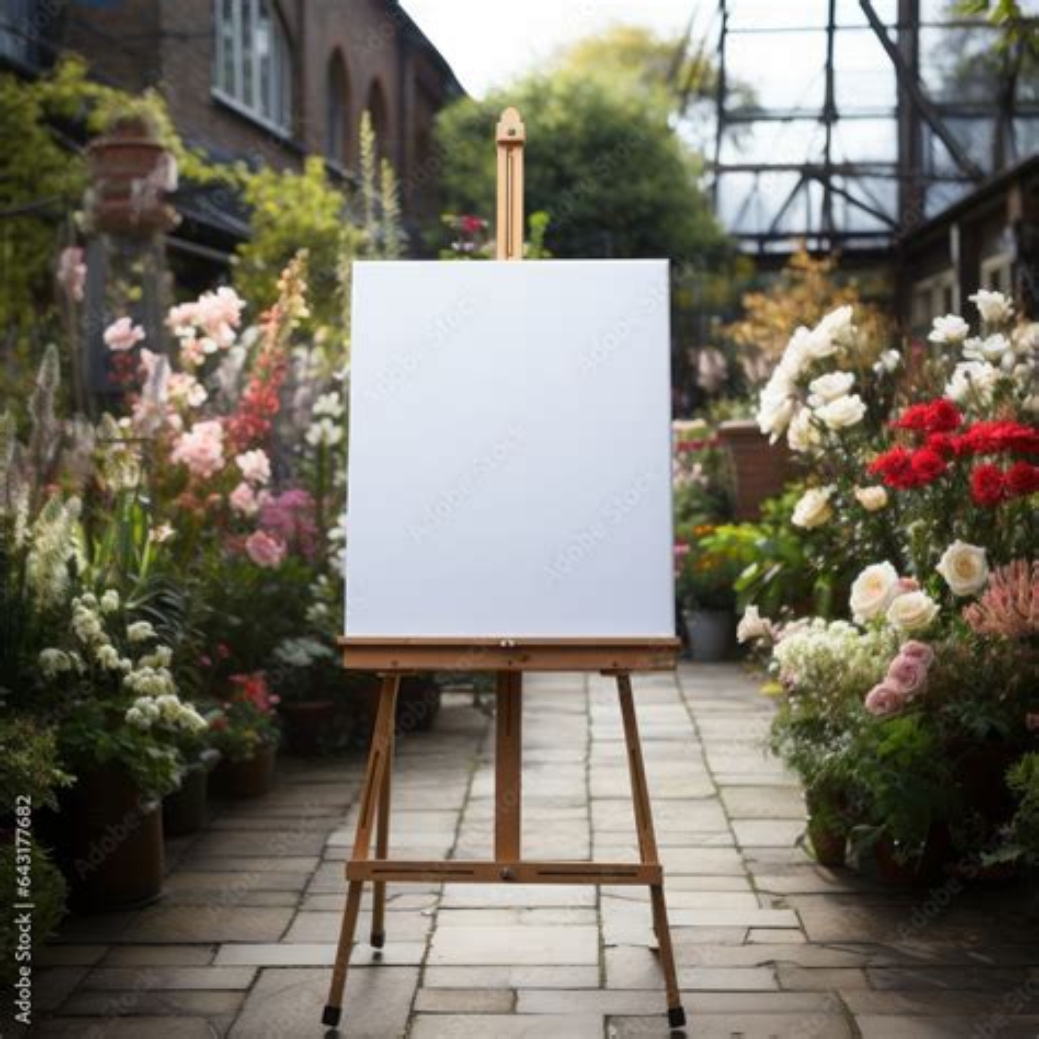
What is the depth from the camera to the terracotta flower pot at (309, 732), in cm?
684.0
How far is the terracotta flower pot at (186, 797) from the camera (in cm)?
551.6
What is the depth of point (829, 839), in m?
4.953
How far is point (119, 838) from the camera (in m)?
4.609
